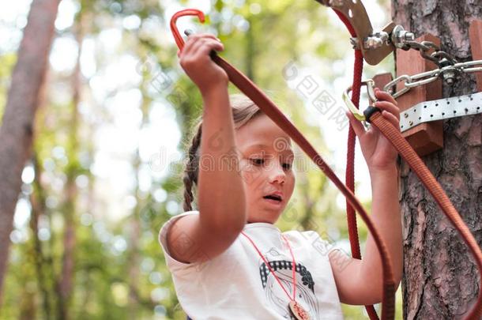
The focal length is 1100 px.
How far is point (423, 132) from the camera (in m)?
1.97
